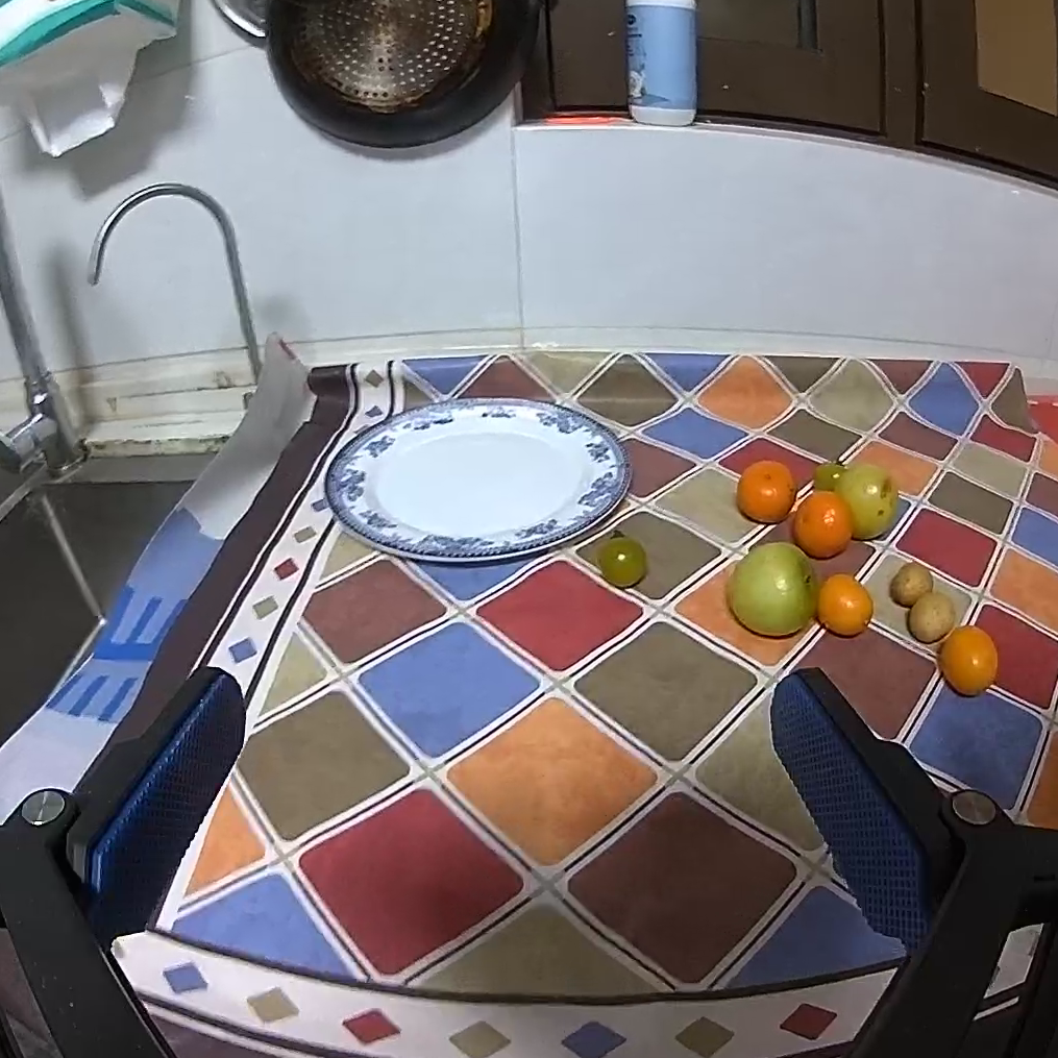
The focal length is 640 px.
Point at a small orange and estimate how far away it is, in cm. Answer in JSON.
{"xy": [969, 659], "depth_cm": 25.6}
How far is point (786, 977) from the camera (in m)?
0.17
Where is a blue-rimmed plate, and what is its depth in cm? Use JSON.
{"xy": [465, 481], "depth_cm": 46.2}
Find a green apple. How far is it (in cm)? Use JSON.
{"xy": [772, 584], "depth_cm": 30.0}
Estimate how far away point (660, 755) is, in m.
0.26
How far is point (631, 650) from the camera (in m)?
0.32
